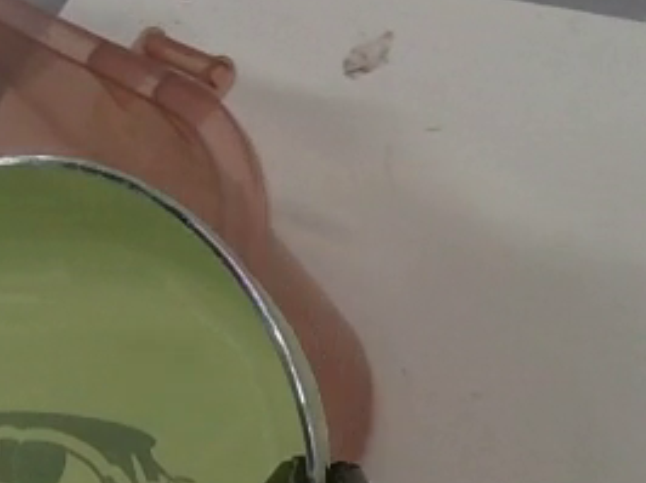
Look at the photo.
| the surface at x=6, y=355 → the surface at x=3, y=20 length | 26.5 cm |
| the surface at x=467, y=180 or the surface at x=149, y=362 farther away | The surface at x=467, y=180 |
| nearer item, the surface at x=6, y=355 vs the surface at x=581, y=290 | The surface at x=6, y=355 |
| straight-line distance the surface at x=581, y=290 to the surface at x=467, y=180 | 8.5 cm |
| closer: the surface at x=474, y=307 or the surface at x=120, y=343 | The surface at x=120, y=343 |
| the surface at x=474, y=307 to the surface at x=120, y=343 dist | 26.7 cm |
